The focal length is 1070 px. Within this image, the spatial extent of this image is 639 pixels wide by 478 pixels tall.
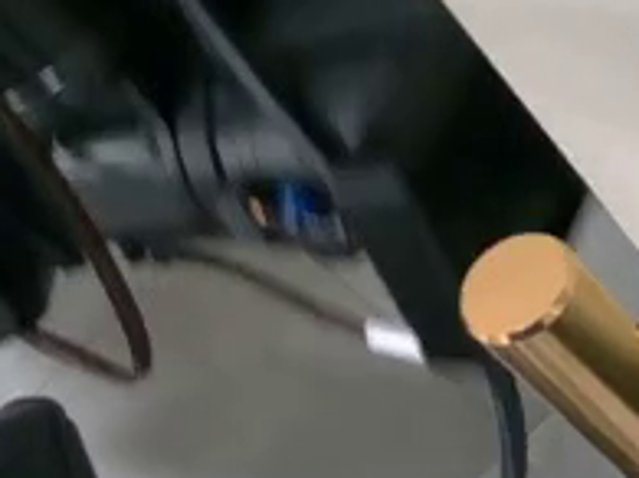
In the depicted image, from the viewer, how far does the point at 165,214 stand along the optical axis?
0.28m

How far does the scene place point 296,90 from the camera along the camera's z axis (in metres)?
0.24

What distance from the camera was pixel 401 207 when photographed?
23.1cm

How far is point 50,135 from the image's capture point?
272 millimetres

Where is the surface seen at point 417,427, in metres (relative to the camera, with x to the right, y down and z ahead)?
(0.075, 0.150, 0.848)

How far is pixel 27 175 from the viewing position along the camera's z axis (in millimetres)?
278

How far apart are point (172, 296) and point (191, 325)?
0.03 m

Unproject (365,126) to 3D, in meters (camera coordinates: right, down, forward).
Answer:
(0.009, -0.023, 0.229)

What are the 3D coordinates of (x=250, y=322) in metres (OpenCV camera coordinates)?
(-0.050, 0.059, 0.737)

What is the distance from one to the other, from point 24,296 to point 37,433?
236 mm

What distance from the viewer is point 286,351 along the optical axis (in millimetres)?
762

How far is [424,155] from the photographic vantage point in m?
0.23

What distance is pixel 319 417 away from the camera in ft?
2.65

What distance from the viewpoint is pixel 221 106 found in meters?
0.26
